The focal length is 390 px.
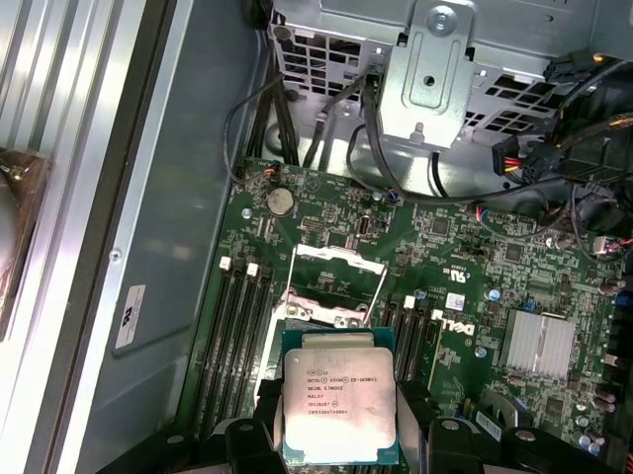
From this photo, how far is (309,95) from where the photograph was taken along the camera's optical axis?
31.7 cm

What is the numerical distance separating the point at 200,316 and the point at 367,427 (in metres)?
0.187

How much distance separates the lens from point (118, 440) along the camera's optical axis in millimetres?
214

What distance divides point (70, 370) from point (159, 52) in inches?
5.09

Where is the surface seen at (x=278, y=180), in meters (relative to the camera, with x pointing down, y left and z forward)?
(-0.047, 0.029, 0.301)

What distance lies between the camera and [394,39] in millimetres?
224

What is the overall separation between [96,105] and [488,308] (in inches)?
14.12

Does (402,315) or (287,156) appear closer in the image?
(402,315)

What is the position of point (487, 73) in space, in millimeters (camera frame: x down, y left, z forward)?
(-100, -102, 231)

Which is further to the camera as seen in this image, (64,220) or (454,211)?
(64,220)

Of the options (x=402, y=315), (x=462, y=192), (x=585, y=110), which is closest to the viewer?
(x=585, y=110)

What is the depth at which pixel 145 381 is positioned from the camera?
0.231 m

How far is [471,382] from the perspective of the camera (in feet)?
0.950

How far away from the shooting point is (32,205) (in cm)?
32.1

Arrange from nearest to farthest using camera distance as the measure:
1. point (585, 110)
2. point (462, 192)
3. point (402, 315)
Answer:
point (585, 110), point (402, 315), point (462, 192)

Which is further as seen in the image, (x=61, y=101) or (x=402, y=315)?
(x=61, y=101)

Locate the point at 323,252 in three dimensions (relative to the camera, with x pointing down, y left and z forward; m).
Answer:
(0.008, -0.006, 0.298)

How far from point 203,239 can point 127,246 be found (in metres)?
0.121

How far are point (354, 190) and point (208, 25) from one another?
0.504 ft

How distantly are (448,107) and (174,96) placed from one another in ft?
0.479

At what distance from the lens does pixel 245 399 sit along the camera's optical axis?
291mm

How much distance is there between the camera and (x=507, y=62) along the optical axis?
0.729 ft

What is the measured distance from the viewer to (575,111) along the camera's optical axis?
0.736 ft
